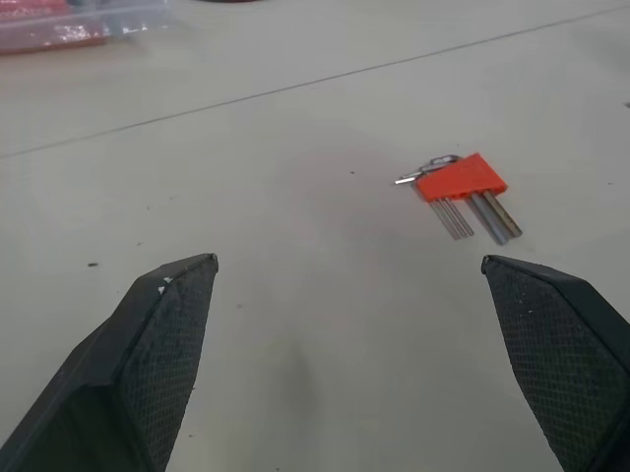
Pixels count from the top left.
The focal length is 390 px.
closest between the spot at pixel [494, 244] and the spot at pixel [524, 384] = spot at pixel [524, 384]
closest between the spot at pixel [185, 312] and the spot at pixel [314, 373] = spot at pixel [185, 312]
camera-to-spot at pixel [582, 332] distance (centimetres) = 6.5
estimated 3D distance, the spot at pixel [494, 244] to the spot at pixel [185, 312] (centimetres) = 17.7
